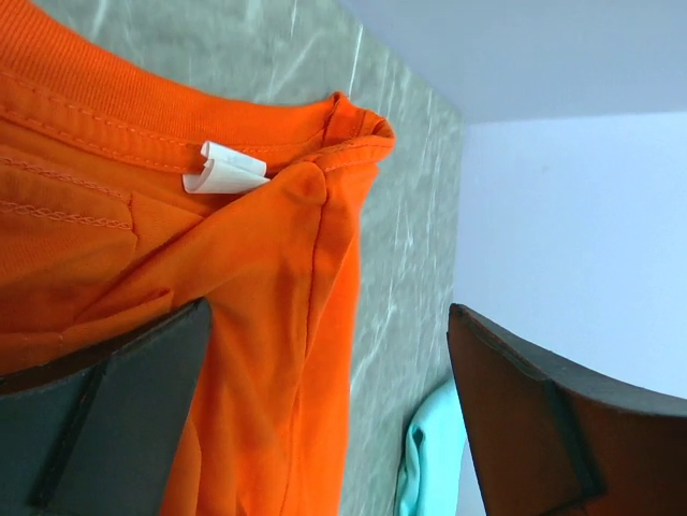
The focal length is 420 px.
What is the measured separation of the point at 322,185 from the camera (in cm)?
18.2

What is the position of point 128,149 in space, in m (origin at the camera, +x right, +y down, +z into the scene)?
(-0.060, -0.031, 0.116)

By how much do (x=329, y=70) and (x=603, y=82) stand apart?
0.304 metres

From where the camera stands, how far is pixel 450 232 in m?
0.500

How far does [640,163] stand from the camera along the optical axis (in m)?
0.492

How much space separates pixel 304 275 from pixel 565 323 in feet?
1.587

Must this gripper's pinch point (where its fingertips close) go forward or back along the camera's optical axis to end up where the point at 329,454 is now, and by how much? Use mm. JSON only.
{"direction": "forward", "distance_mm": 65}

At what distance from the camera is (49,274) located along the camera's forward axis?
0.097 metres

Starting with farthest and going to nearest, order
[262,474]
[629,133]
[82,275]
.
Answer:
[629,133], [262,474], [82,275]

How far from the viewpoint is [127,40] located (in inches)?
4.55

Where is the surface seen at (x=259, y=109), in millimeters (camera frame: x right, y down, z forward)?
(-32, -59, 163)

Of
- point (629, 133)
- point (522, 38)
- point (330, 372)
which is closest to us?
point (330, 372)

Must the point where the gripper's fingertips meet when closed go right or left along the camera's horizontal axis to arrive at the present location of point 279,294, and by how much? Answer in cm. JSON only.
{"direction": "left", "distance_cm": 2.0}

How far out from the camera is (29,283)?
95 mm

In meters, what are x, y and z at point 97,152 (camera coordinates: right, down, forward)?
(-0.064, -0.028, 0.109)

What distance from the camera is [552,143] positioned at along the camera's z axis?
20.94 inches

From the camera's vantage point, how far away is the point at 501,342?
0.104 metres

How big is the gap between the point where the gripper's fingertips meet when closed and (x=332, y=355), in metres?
0.071

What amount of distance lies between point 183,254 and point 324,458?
0.448 ft

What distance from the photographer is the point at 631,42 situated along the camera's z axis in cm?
29.0

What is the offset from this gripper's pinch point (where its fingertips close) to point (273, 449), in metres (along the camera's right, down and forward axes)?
(-0.022, 0.059, 0.019)

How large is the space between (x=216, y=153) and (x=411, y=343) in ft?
0.986

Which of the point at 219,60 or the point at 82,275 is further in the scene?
the point at 219,60

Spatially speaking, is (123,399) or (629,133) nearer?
(123,399)

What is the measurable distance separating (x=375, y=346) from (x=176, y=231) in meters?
0.207

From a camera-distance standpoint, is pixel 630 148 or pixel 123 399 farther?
pixel 630 148

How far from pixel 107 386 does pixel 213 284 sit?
0.057 meters
